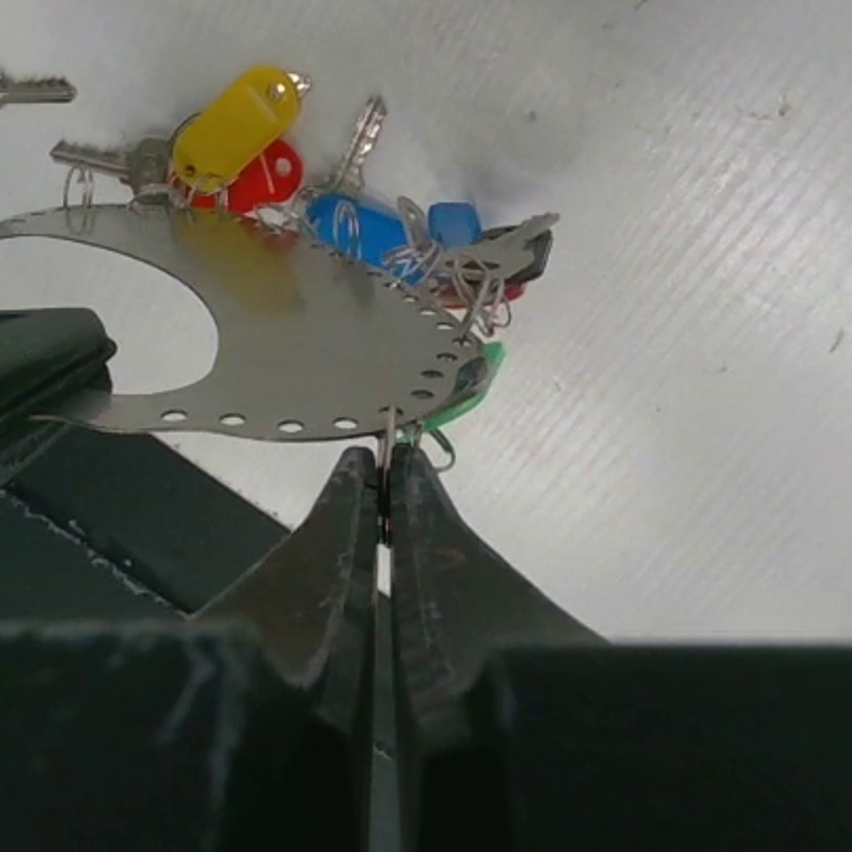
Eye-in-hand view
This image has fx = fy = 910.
With x growing to the right, is centre_x minus the yellow tag at pixel (245, 119)'s x less than zero? Answer: no
If this photo were flipped vertically, which side would the yellow tag at pixel (245, 119) be on, right or left? Answer: left
